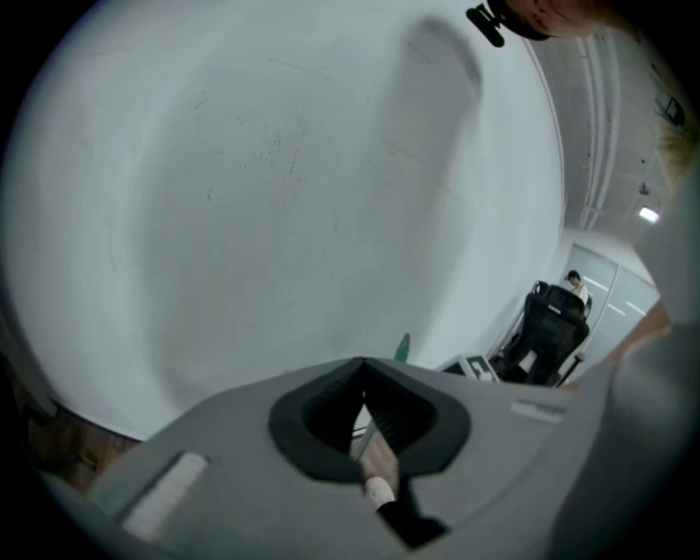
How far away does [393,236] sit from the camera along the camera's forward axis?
0.241 meters

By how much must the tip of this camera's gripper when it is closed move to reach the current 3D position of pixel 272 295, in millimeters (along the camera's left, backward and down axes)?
(117, -87, -31)

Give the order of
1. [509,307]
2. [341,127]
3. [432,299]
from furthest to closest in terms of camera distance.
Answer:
1. [509,307]
2. [432,299]
3. [341,127]

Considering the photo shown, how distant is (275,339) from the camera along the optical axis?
0.227m

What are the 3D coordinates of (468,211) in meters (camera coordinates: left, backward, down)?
(-0.234, -0.296, -0.142)

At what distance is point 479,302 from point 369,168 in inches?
23.93

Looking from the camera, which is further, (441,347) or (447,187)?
(441,347)

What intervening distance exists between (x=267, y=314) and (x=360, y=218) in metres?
0.179

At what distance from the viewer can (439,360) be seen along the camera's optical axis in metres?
0.583

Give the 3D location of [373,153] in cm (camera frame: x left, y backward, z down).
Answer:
(-2.0, -17.5, -15.5)

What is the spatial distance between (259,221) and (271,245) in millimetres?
30

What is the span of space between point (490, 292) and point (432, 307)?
393mm

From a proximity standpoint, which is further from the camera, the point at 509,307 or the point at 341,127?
the point at 509,307

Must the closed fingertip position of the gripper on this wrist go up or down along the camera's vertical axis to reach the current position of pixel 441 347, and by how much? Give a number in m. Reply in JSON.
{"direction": "down", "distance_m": 0.190}

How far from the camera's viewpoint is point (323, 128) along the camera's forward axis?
0.459 feet

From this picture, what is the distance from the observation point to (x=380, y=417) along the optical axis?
79 mm

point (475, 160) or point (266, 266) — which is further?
point (475, 160)

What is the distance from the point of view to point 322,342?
0.269 metres

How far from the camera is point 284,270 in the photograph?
19.1cm

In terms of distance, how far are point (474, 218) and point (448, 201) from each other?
109 mm

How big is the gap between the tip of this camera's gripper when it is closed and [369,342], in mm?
229

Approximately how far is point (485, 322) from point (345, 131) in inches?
36.63

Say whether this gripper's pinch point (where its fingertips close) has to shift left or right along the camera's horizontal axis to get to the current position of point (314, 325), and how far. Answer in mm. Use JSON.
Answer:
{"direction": "left", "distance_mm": 75}

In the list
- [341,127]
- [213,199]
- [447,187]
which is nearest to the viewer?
[213,199]

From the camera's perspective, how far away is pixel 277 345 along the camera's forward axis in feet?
0.762

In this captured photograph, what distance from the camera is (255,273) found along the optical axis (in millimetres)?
176

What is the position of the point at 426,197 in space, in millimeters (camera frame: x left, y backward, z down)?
(-109, -236, -130)
